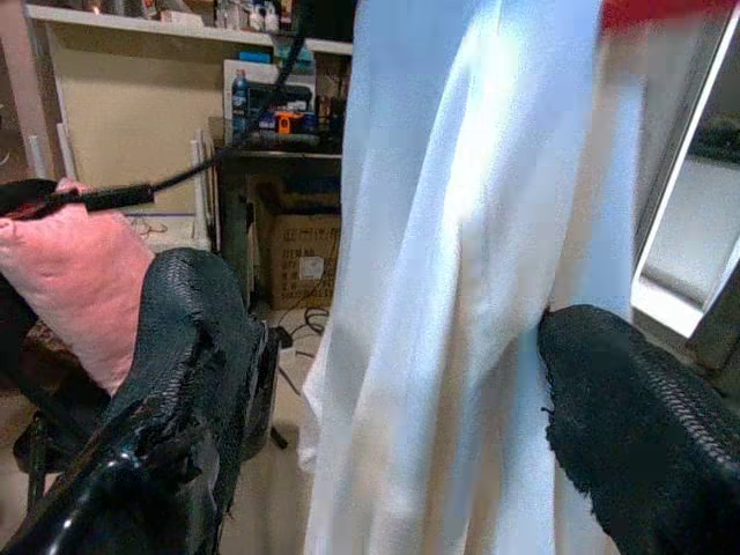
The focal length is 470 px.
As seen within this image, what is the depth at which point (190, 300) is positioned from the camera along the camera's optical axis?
79 mm

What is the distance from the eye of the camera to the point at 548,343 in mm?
94

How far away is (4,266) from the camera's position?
0.659 m

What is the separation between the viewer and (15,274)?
26.26 inches

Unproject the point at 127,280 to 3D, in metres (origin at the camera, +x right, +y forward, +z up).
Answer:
(-0.411, 0.787, -0.013)

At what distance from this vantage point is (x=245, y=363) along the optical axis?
0.080 m

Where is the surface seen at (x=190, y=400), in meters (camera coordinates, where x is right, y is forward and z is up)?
(-0.025, 0.065, -0.018)

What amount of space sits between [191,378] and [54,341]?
3.119ft

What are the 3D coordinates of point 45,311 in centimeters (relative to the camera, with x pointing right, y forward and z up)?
(-49.6, 70.9, -5.9)

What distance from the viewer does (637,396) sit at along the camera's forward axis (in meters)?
0.071

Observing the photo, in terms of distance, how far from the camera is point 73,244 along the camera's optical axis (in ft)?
2.335

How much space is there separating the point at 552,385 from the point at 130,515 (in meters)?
0.078

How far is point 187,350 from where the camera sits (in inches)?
2.76

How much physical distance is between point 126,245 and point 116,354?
18.5cm

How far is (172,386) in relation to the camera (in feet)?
0.212
